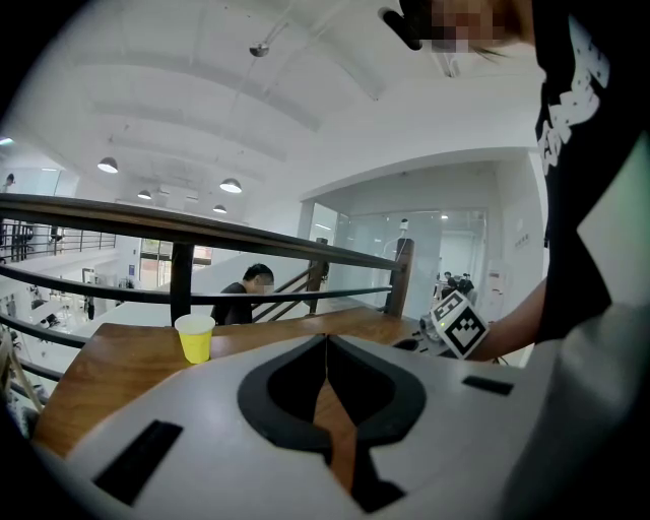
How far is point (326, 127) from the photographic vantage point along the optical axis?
2.55 m

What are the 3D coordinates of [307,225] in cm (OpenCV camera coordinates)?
(-37.7, -71.1, 343.2)

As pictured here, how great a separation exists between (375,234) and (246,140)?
395.5 cm

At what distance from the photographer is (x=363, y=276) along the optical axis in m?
3.73

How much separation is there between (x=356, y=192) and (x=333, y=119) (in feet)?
5.76

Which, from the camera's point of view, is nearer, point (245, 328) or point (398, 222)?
point (245, 328)

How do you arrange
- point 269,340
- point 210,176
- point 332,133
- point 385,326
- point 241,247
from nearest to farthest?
point 269,340
point 241,247
point 385,326
point 332,133
point 210,176

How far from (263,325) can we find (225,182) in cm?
365.2

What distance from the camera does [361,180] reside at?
205.3cm

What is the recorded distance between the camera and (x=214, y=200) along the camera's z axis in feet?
15.28

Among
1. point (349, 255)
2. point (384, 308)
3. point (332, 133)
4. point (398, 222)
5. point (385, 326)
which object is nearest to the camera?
point (385, 326)

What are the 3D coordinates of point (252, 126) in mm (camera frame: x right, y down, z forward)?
(-1540, -2827, 2520)

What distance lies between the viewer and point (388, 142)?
5.190ft

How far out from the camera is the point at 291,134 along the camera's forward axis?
2.84m

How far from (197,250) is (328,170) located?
4.91m

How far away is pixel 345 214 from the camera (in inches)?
170.76

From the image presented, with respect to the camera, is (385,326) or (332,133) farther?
(332,133)

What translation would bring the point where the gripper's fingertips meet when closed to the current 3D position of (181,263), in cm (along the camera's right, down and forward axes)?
(-40.5, -3.5, 22.5)

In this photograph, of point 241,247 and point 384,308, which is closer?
point 241,247

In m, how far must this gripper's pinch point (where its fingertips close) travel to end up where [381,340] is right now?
0.41

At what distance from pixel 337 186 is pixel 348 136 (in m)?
0.87

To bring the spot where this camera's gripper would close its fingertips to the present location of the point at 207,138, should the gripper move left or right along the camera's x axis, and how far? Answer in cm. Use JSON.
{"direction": "left", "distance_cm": 273.3}

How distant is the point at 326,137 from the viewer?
2.52 m

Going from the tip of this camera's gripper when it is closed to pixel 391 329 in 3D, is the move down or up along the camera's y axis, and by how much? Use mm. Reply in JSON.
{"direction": "down", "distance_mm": 218}

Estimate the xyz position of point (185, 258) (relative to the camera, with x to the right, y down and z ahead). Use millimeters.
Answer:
(-387, 4, 342)

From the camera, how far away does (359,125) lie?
195.8 centimetres

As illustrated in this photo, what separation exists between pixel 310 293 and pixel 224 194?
19.054 feet
